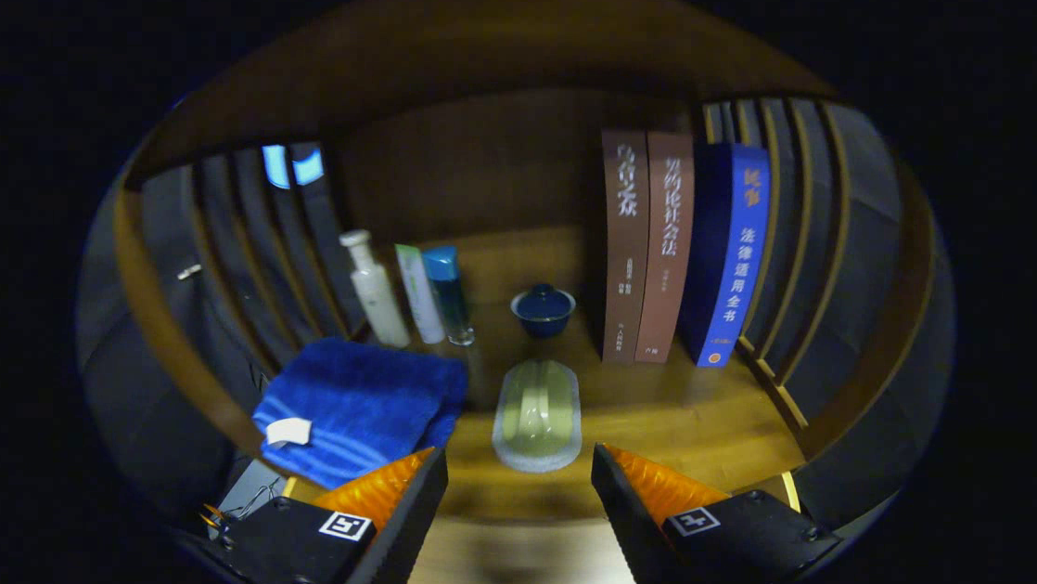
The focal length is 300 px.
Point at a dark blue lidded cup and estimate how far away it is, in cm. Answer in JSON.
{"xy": [544, 311], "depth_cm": 33.8}
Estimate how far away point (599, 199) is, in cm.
35.2
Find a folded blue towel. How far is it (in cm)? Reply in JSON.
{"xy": [359, 406], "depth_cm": 22.3}
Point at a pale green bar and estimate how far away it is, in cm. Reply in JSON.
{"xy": [538, 416], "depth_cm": 21.5}
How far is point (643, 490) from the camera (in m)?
0.092
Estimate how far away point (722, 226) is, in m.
0.208
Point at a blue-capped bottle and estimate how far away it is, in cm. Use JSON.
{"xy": [449, 294], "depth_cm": 33.3}
